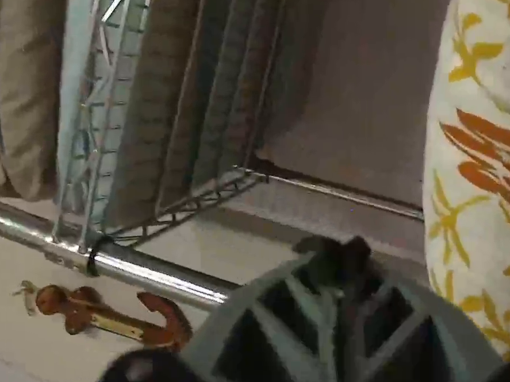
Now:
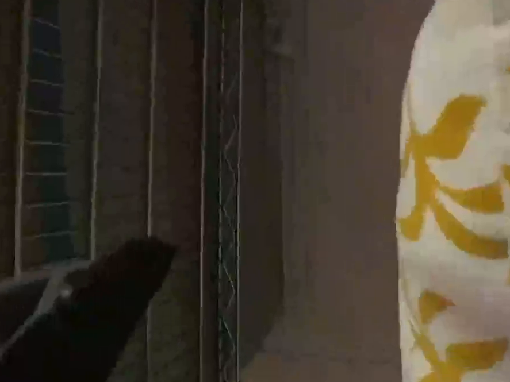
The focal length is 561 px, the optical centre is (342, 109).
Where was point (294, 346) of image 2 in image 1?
[305, 143]
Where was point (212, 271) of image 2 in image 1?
[274, 60]
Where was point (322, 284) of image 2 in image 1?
[338, 101]
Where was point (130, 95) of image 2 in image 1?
out of view
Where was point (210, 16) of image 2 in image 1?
out of view
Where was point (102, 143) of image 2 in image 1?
out of view
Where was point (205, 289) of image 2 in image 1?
[268, 70]
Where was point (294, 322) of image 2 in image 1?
[310, 125]
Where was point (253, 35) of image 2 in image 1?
out of view
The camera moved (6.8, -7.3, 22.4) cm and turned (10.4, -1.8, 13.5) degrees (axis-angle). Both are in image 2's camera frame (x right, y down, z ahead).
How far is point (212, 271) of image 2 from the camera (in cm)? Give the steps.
In image 1: (274, 60)
Lens distortion: small
Corrected for the turn = (274, 60) rotated by (-10.4, 1.8, -13.5) degrees = (294, 176)
Disparity in y = 176 − 271 = -95 px
Pixels from centre = 176 − 109 = 67 px
Depth = (focal length × move down − pixels from centre × move ahead) ÷ disparity = (561 × (-7.3) − 67 × 22.4) ÷ (-95) = (-4095.3 − 1500.8) ÷ (-95) = -5596.1 ÷ (-95) = 58.9 cm
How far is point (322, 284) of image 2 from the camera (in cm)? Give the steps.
In image 1: (338, 101)
Lens distortion: small
Corrected for the turn = (338, 101) rotated by (-10.4, 1.8, -13.5) degrees = (366, 202)
Disparity in y = 202 − 284 = -82 px
Pixels from centre = 202 − 109 = 93 px
Depth = (focal length × move down − pixels from centre × move ahead) ÷ disparity = (561 × (-7.3) − 93 × 22.4) ÷ (-82) = (-4095.3 − 2083.2) ÷ (-82) = -6178.5 ÷ (-82) = 75.3 cm
